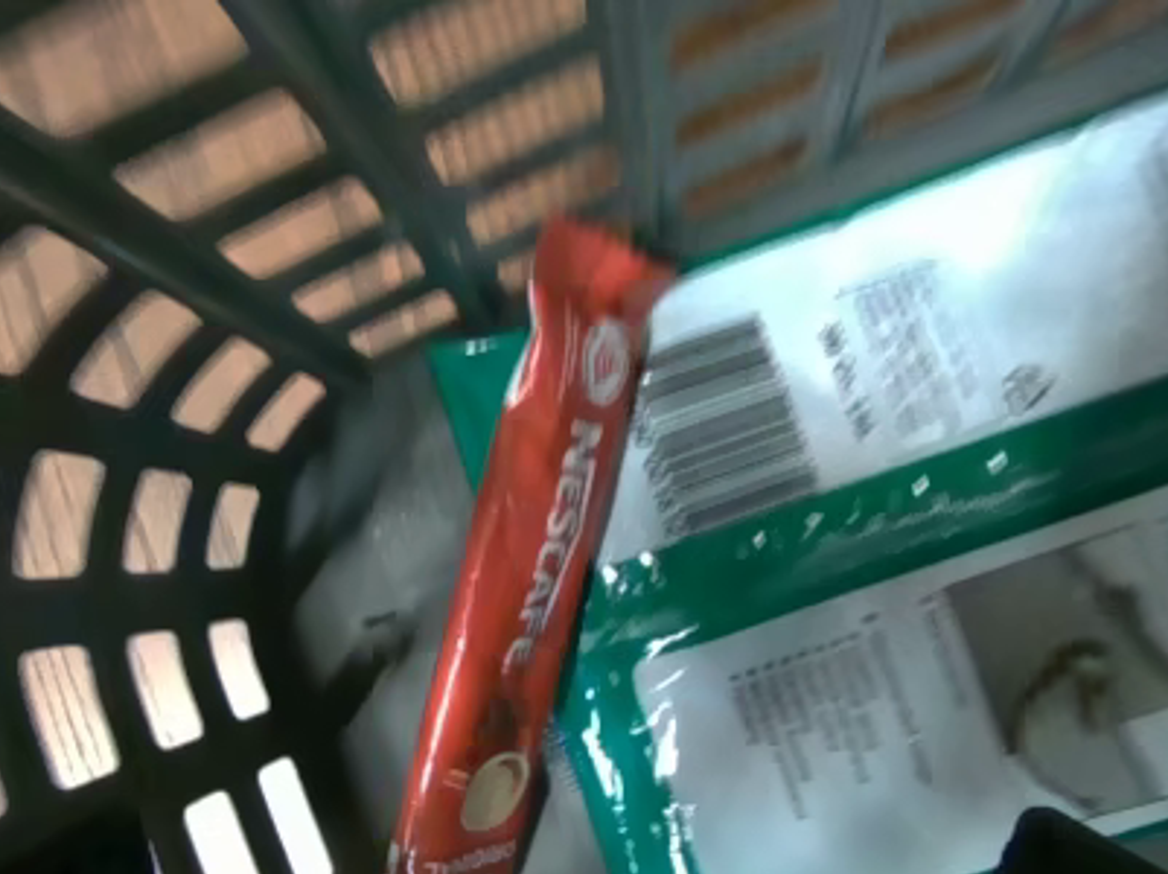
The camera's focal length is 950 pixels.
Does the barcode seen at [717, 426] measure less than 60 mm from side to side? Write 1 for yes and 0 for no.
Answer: 1
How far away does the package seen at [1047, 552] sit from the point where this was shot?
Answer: 183 mm
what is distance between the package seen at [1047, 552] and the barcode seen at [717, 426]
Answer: 68 mm
